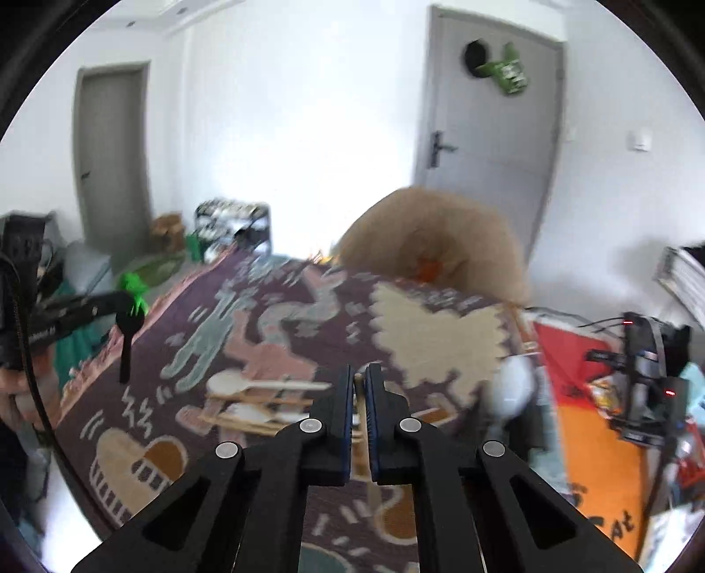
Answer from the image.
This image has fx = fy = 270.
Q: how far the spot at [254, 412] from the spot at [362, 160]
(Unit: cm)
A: 162.9 cm
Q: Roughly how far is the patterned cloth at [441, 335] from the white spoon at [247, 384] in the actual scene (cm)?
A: 30.2 cm
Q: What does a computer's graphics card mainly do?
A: Renders images for the display
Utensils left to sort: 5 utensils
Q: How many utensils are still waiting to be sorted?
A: There are 5 utensils left to sort.
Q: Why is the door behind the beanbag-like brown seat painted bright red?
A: That door isn't red; it's grey.
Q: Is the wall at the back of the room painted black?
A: No, the wall is white.
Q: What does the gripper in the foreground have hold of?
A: A light brown, stick-like object, it seems
